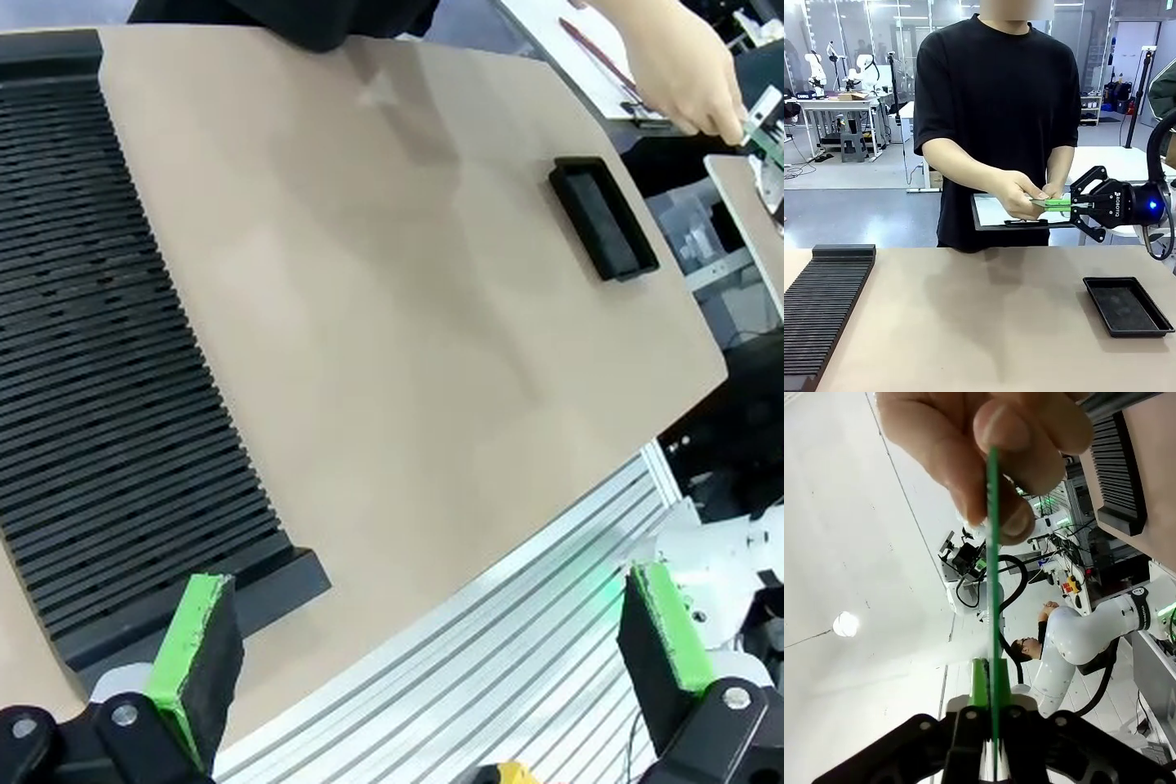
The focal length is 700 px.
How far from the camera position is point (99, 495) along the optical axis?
40.6cm

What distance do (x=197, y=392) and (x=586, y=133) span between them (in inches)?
32.58

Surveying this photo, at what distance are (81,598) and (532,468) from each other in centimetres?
45.1

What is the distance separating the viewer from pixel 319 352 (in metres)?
0.58

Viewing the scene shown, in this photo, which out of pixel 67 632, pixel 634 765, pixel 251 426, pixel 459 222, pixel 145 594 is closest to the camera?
pixel 67 632

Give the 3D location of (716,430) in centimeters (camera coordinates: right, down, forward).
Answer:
(107.5, 12.9, 215.3)

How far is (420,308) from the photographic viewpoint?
66.8 centimetres

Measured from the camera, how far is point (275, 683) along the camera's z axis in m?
0.45

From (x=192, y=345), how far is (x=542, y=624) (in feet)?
1.87

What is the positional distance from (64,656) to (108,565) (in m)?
0.06

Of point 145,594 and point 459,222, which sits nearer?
point 145,594

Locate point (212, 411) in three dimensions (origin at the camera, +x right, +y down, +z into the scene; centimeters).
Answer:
(-12.5, 1.3, 47.5)

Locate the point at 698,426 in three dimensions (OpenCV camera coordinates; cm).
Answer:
(102.7, 11.7, 219.2)

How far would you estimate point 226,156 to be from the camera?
58.9 centimetres

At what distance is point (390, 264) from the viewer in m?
0.66

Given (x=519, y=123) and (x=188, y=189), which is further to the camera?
(x=519, y=123)

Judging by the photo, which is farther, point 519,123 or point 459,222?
point 519,123

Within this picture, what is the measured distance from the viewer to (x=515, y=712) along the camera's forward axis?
75.1 cm

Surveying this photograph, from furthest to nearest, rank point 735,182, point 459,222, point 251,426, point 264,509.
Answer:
point 735,182, point 459,222, point 251,426, point 264,509

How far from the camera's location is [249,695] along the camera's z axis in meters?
0.44

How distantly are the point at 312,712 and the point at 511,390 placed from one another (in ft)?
1.23

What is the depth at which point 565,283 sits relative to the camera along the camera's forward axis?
2.738 feet

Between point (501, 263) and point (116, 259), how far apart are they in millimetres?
443
